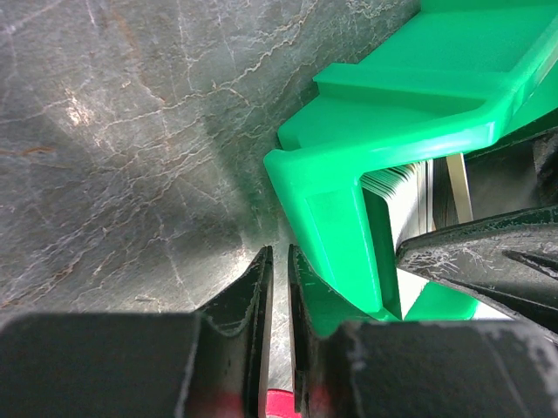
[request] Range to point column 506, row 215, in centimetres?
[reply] 11.5
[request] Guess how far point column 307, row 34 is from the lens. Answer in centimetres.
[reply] 13.9
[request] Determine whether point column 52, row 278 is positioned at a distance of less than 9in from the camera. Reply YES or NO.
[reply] YES
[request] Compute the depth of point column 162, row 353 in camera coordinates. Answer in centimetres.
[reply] 3.1
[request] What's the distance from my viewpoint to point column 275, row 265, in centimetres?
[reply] 17.3
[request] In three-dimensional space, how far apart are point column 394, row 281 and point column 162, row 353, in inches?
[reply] 5.1
